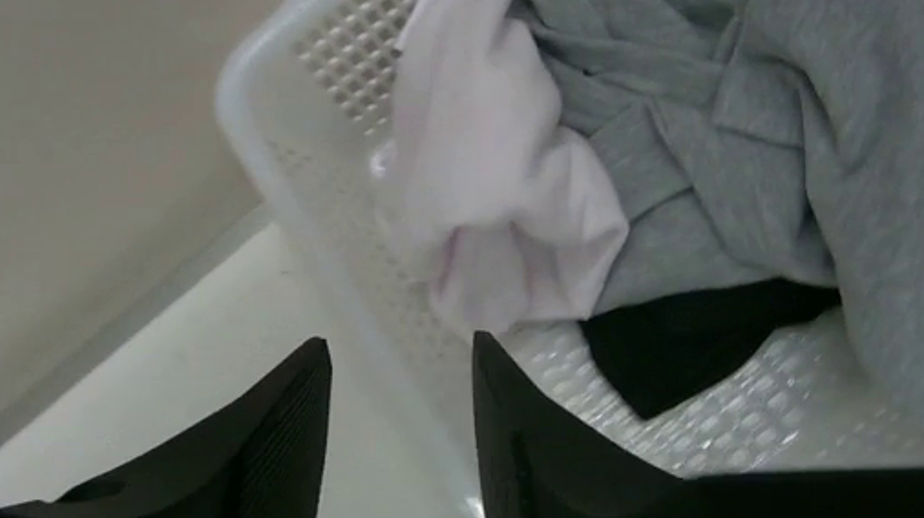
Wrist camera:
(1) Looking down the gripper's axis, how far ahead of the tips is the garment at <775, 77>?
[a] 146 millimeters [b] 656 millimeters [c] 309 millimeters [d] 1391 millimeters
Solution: a
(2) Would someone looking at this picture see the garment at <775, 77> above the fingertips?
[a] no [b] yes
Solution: b
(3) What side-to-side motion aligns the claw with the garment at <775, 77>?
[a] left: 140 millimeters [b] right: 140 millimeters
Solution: b
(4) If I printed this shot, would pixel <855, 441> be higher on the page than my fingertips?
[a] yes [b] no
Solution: b
